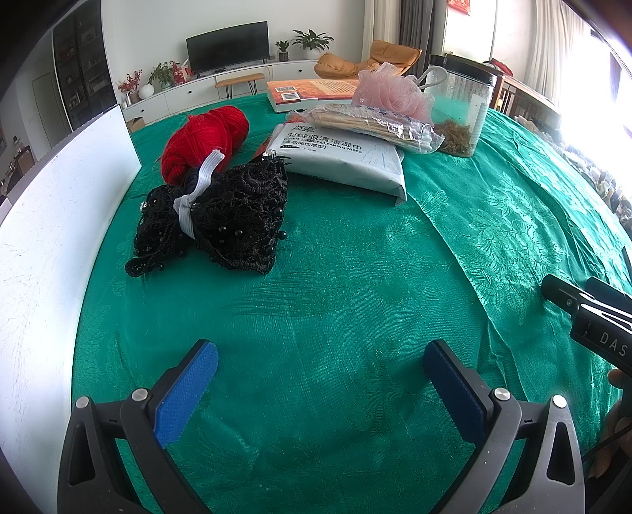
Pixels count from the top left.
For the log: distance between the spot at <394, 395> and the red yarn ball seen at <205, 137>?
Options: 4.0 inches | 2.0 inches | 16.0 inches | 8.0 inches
8.0 inches

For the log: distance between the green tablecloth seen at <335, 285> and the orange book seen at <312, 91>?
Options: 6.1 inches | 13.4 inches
13.4 inches

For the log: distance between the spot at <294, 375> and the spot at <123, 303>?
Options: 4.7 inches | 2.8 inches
4.7 inches

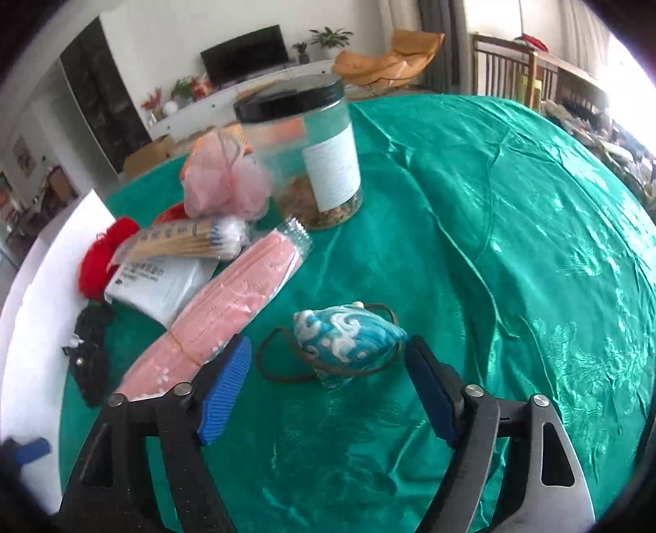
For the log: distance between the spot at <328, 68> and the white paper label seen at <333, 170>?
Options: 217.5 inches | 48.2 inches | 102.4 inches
102.4 inches

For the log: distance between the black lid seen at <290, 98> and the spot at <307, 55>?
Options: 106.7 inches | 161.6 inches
106.7 inches

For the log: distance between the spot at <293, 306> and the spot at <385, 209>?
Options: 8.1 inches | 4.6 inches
4.6 inches

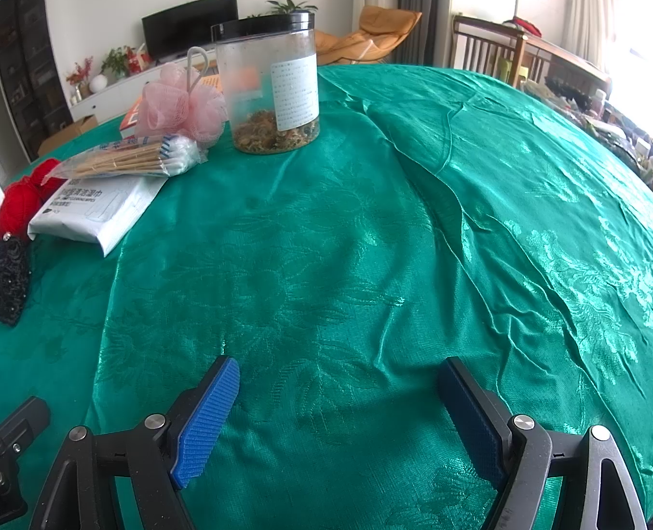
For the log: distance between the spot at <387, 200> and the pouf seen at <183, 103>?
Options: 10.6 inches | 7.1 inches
7.1 inches

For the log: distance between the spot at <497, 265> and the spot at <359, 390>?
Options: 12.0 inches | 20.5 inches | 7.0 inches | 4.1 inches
4.1 inches

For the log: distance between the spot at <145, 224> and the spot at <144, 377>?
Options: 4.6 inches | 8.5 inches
4.6 inches

